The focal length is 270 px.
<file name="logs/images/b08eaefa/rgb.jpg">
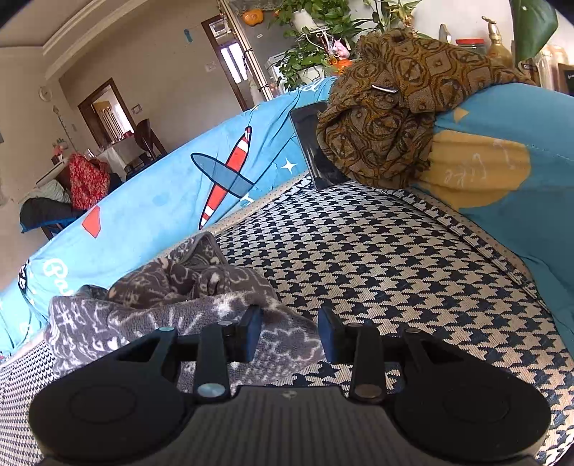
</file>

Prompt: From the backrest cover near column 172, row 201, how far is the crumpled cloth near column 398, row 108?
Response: about 0.416 meters

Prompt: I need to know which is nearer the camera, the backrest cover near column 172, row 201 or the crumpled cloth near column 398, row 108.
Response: the crumpled cloth

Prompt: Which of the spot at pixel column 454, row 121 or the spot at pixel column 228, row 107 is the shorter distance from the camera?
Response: the spot at pixel column 454, row 121

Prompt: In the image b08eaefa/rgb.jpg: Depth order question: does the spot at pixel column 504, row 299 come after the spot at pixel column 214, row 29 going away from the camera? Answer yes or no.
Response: no

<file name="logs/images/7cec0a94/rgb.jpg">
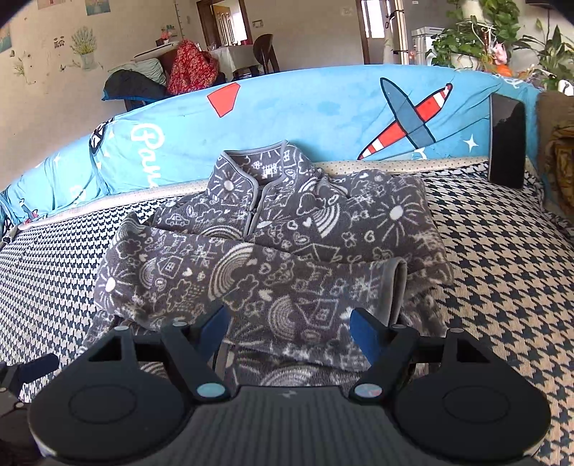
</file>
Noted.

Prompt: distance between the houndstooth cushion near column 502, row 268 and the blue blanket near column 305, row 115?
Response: about 0.349 meters

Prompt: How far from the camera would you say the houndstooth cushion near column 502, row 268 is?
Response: about 0.210 meters

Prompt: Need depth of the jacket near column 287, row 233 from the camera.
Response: about 0.288 meters

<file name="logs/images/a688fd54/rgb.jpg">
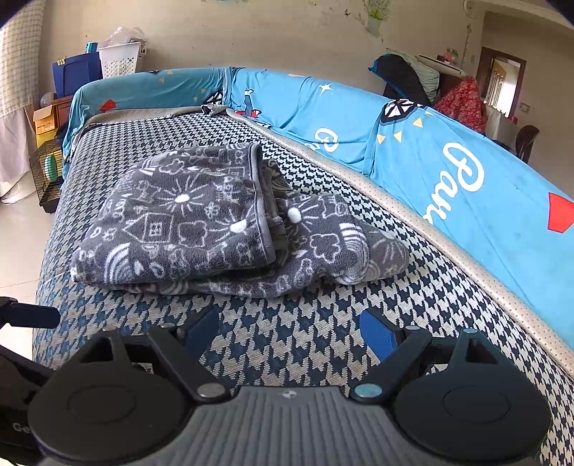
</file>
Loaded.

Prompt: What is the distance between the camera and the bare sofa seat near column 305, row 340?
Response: about 0.222 meters

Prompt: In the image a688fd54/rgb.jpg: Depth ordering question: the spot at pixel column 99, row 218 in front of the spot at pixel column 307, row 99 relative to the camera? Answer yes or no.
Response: yes

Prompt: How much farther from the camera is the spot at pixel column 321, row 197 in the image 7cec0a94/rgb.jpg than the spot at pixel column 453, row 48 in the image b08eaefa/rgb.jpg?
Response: 0.165 meters

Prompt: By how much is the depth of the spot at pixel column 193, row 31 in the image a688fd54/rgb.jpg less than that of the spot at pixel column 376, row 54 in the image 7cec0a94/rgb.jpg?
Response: 1.920 meters

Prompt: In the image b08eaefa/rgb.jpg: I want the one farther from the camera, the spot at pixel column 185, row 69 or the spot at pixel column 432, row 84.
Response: the spot at pixel column 185, row 69

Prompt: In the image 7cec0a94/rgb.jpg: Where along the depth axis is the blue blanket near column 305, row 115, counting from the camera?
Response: about 0.384 meters

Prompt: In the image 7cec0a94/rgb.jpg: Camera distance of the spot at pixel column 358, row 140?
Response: about 0.387 meters

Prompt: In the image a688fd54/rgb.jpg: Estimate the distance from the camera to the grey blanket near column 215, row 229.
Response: about 0.245 meters

